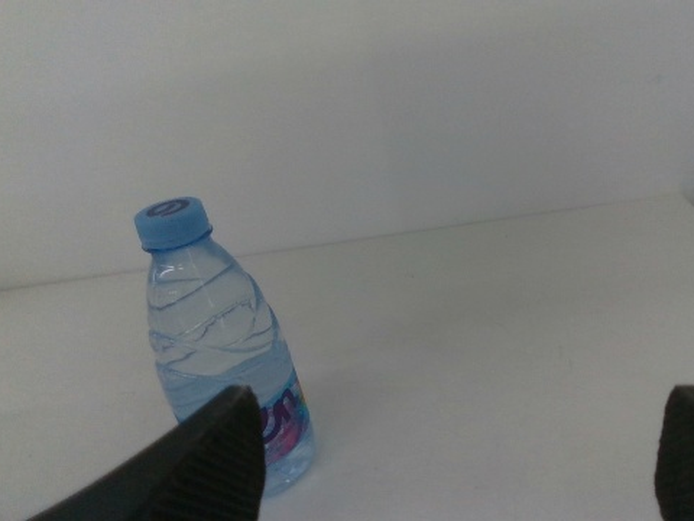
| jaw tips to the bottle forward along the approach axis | 7.1 inches |
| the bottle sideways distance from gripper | 4.2 inches left |
